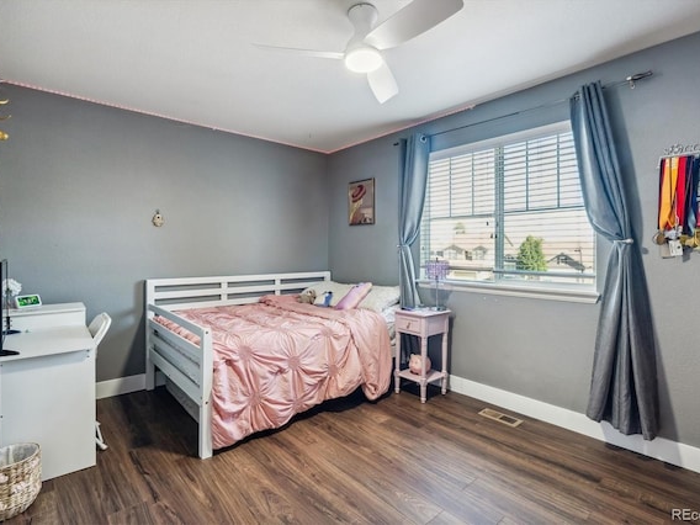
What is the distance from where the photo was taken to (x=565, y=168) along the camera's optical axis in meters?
2.80

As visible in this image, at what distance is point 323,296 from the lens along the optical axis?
392cm

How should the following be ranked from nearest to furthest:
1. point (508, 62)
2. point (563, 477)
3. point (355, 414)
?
point (563, 477) < point (508, 62) < point (355, 414)

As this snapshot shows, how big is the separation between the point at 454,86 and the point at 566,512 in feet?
9.15

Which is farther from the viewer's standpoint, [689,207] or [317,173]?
[317,173]

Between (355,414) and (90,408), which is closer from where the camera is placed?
(90,408)

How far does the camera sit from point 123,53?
2452mm

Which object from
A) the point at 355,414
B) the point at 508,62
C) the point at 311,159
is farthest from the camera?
the point at 311,159

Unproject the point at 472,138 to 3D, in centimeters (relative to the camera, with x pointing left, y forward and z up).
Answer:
(-108, 333, 108)

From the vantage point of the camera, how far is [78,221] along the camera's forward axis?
3.24 meters

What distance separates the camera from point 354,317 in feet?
10.9

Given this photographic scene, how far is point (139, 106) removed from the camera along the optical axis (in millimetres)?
3380

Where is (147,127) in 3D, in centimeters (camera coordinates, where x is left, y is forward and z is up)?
(186, 355, 124)

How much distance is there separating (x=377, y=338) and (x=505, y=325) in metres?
1.07

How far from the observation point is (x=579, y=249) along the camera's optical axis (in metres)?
2.75

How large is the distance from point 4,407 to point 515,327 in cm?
331

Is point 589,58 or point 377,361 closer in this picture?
point 589,58

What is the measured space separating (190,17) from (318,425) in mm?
2689

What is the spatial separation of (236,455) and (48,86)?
10.1ft

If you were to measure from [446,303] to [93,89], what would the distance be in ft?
11.2

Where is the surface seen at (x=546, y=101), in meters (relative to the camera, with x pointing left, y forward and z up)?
(-1.47, 2.83, 1.20)

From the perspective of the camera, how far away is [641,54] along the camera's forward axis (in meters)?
2.38

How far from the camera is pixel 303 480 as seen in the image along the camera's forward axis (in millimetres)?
2150
